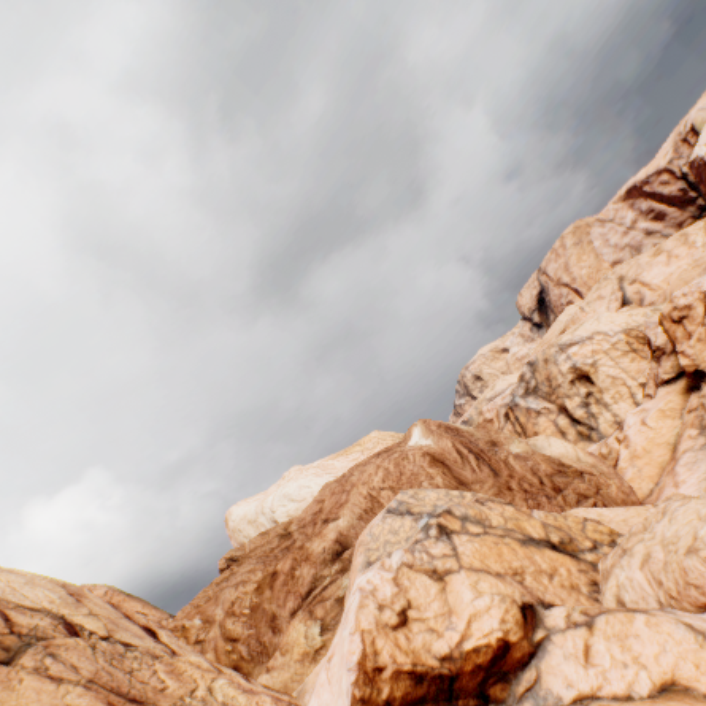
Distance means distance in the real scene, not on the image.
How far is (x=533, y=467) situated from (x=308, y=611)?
1317 centimetres

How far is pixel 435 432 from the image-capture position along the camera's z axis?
2365cm

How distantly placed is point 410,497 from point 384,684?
7544 mm

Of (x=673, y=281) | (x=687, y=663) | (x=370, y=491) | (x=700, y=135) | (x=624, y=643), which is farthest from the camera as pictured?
(x=700, y=135)

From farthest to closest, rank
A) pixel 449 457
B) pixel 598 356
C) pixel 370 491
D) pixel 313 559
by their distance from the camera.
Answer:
1. pixel 598 356
2. pixel 449 457
3. pixel 370 491
4. pixel 313 559

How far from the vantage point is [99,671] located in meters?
12.4

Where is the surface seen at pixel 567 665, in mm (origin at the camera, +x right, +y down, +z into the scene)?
(4800, 7018, 10186)

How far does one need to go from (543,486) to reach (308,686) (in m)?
13.6

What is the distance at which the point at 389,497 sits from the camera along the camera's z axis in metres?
20.3

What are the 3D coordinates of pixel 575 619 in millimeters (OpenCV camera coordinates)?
(5322, 6394, 10981)

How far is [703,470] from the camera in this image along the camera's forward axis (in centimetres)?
2477

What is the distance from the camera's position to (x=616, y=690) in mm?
9355

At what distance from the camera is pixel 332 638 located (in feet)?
49.8

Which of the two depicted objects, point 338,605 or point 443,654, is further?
point 338,605

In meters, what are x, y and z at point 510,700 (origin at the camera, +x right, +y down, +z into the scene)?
(3.66, 8.11, 10.65)

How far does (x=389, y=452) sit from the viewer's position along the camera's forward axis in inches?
896

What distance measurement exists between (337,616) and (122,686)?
6.05 meters

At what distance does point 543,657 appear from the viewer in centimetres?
1059

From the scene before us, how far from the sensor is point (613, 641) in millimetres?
10133

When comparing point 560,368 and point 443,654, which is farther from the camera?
point 560,368

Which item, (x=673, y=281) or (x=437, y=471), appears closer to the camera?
(x=437, y=471)

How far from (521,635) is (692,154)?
8091 cm

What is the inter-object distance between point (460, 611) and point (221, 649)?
10478 millimetres
